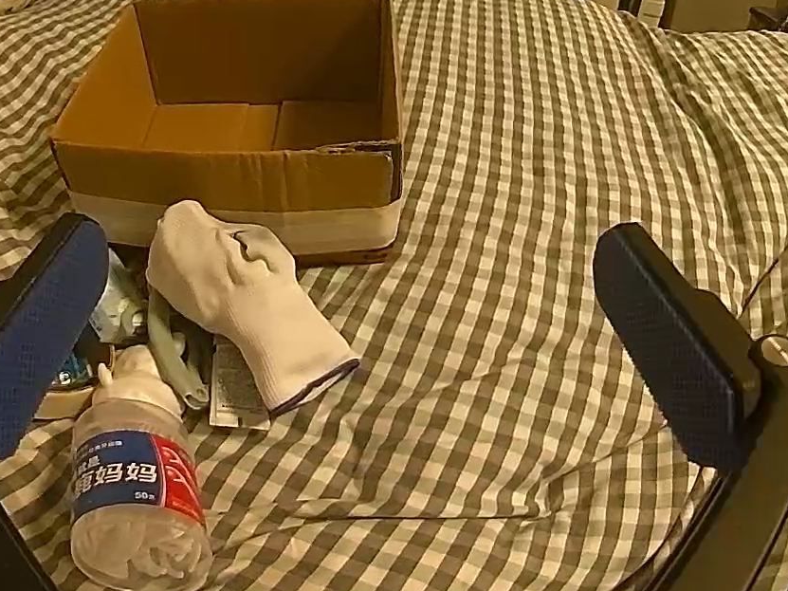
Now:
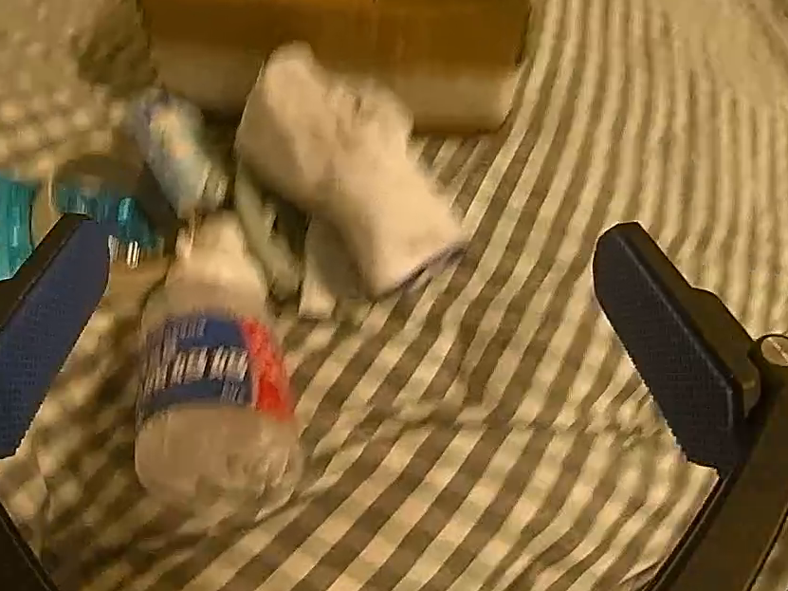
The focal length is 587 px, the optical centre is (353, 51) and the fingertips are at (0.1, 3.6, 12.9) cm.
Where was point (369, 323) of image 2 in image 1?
[272, 433]
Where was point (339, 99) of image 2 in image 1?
[228, 244]
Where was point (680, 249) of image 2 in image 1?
[569, 345]
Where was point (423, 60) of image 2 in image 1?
[306, 200]
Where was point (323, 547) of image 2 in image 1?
out of view
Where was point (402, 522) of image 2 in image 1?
out of view
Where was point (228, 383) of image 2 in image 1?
[142, 488]
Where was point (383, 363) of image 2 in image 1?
[285, 468]
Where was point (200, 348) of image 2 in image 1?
[117, 462]
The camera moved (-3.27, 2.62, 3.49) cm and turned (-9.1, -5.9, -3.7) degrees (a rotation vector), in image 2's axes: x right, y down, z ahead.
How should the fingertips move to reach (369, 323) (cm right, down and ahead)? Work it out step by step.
In image 1: (272, 433)
Lens distortion: too large to triangulate
Estimated depth ≈ 25.3 cm
Right of the camera ≈ 0.7 cm
Down from the camera ≈ 12.7 cm
Offset = (right, down, depth) - fingertips = (0.7, 12.7, 25.3) - (0.1, 3.6, 12.9) = (0.6, 9.1, 12.4) cm
If I closed now, would that point be between the fingertips? no
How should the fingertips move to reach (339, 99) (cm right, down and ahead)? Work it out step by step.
In image 1: (228, 244)
Lens distortion: too large to triangulate
Estimated depth ≈ 27.5 cm
Right of the camera = (x - centre x) · depth / focal length = (339 - 353) · 27.5 / 587 = -0.7 cm
Down from the camera = (y - centre y) · depth / focal length = (99 - 51) · 27.5 / 587 = 2.2 cm
Offset = (right, down, depth) - fingertips = (-0.7, 2.2, 27.5) - (0.1, 3.6, 12.9) = (-0.8, -1.4, 14.6) cm
If I closed now, would that point be between the fingertips? no
